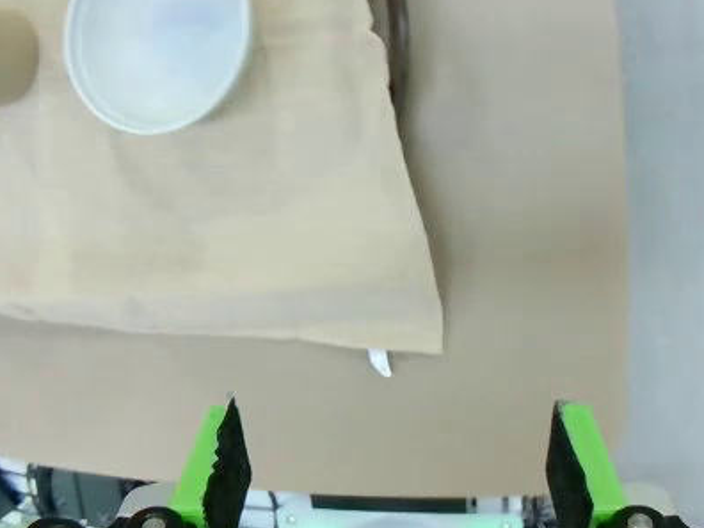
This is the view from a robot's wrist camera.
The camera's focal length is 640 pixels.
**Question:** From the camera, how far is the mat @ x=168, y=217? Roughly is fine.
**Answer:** approx. 40 cm

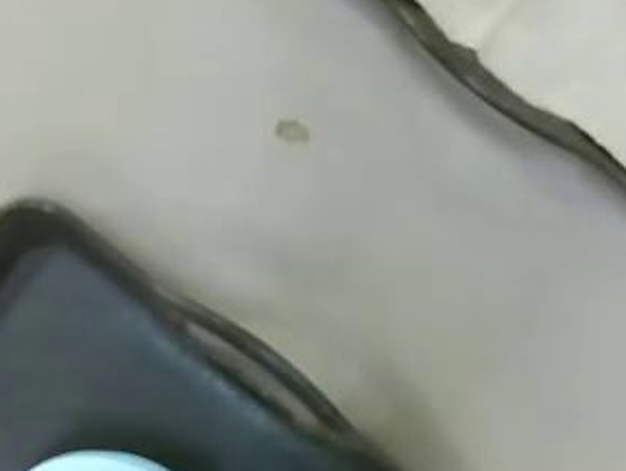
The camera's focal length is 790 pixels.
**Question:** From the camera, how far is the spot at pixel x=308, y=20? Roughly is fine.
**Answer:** approx. 37 cm

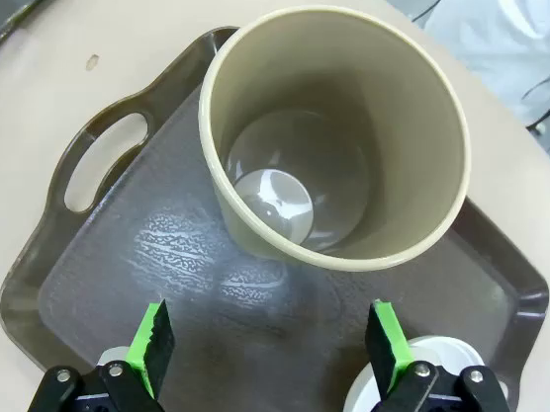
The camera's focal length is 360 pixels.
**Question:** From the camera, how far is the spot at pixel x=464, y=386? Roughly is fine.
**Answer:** approx. 8 cm

